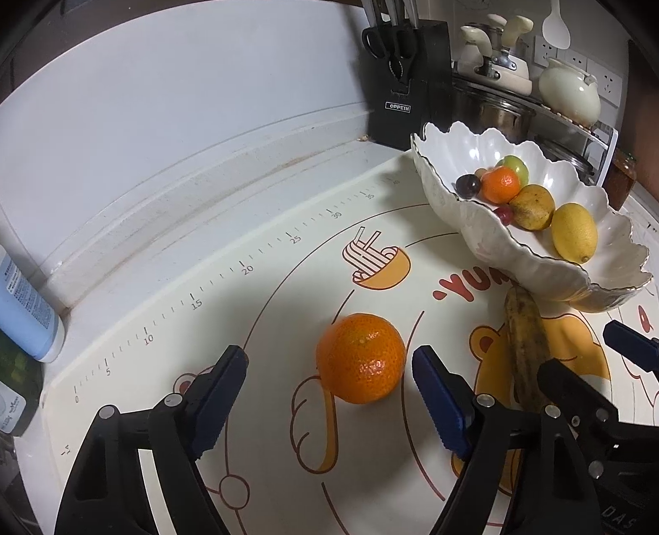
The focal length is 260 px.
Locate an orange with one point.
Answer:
[361,358]

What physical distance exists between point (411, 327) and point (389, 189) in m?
0.174

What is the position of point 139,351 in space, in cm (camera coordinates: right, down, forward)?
(-14.2, 6.1, 14.8)

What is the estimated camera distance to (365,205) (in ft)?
0.826

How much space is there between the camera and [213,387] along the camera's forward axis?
0.249 feet

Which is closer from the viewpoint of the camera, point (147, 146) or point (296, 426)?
point (296, 426)

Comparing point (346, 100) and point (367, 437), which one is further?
point (346, 100)

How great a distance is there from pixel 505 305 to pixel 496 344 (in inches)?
1.08

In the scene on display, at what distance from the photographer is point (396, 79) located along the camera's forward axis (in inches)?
11.57

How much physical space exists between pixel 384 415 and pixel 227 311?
0.124m

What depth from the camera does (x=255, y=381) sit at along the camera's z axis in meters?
0.136

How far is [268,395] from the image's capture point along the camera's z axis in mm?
130

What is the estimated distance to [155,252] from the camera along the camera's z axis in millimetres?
225

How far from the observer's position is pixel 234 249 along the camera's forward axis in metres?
0.216

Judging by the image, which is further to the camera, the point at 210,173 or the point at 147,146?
the point at 210,173

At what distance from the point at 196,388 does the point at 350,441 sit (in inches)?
3.27

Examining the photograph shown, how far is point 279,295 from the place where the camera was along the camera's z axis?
0.589ft

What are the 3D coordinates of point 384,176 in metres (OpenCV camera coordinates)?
(0.067, -0.111, 0.297)
